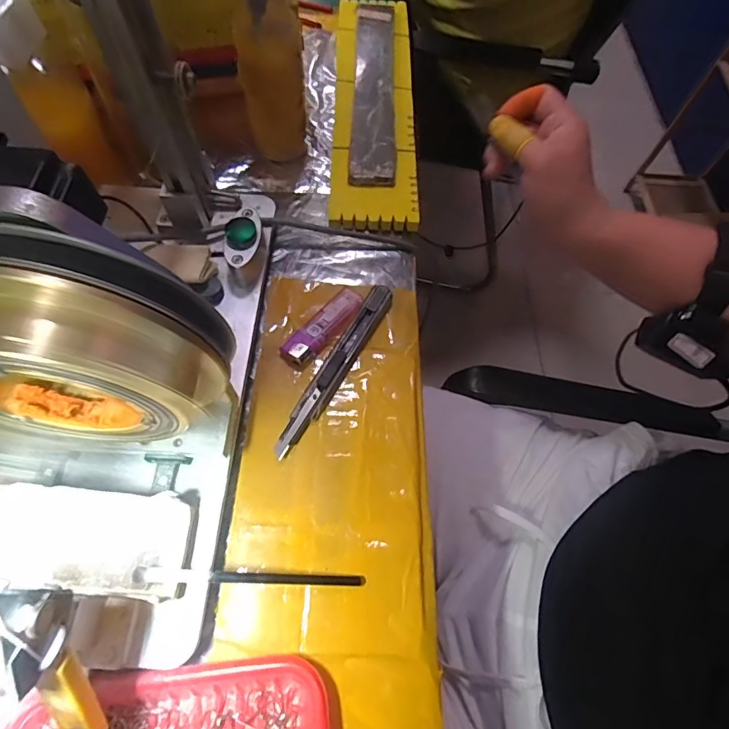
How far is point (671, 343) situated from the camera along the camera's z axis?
0.371m

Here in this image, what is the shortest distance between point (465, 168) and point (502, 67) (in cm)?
26.8

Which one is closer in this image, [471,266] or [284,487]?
[284,487]

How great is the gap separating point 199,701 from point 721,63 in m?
1.667

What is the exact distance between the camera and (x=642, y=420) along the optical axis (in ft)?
1.717

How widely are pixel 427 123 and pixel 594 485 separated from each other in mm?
799

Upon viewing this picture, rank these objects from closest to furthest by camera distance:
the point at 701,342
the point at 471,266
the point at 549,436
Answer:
the point at 701,342
the point at 549,436
the point at 471,266

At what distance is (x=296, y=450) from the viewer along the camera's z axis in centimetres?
32.4

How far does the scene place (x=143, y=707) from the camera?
0.842 feet

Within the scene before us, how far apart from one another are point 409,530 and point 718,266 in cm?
31.3

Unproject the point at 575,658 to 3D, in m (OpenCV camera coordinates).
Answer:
(0.160, 0.222, 0.352)

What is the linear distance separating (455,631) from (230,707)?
0.736 ft

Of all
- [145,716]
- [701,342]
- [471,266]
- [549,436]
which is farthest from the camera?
[471,266]

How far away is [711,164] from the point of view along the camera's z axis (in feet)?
4.932

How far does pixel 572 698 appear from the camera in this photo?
1.117 feet

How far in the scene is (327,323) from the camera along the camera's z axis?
0.362m

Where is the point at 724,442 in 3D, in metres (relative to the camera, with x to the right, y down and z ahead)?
(0.402, 0.087, 0.519)

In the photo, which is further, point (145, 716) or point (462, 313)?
point (462, 313)

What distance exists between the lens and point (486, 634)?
395 millimetres

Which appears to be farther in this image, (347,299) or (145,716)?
(347,299)

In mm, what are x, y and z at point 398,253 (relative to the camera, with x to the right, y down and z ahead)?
(30, -99, 411)

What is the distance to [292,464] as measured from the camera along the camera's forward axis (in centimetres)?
32.1

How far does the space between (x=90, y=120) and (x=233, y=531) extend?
35.6 centimetres
